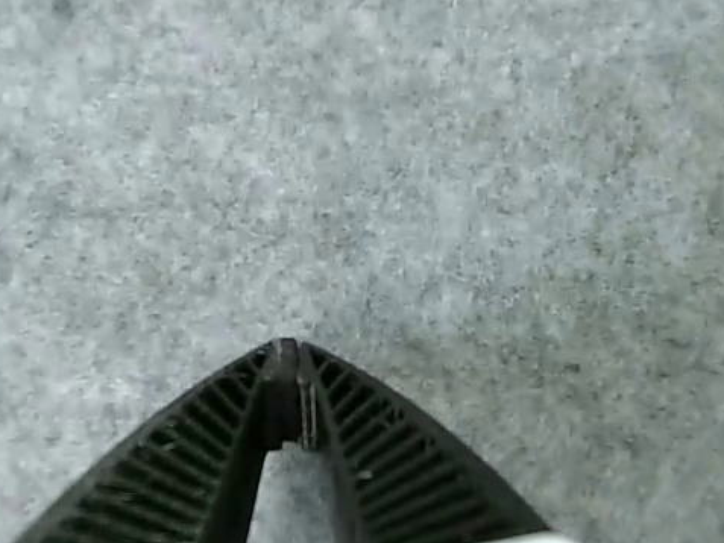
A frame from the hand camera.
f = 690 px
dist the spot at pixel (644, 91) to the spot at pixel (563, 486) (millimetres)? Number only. 78
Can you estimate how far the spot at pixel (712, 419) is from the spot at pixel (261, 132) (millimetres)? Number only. 104
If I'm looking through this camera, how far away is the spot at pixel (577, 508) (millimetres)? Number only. 135
